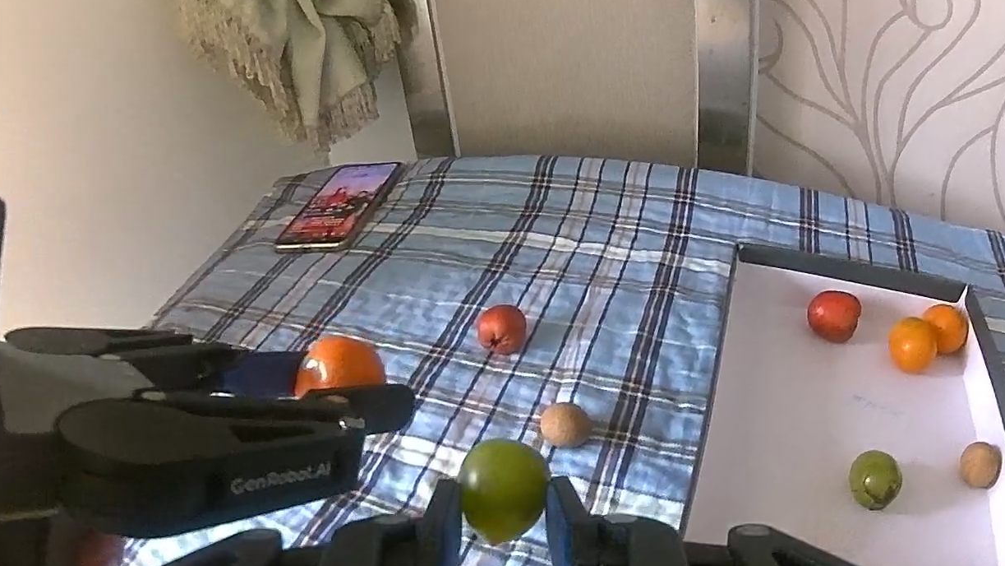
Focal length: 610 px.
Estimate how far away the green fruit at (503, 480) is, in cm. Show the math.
Actual size ≈ 2.6 cm
Edges: (492, 544), (510, 441)
Size in the image = √((510 − 492)² + (544 − 441)²) = 105 px
Depth = focal length × actual size / size in the image = 610 × 2.6 / 105 = 15.1 cm
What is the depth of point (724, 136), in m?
0.554
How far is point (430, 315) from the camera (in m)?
0.425
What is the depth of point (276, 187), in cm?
65.3
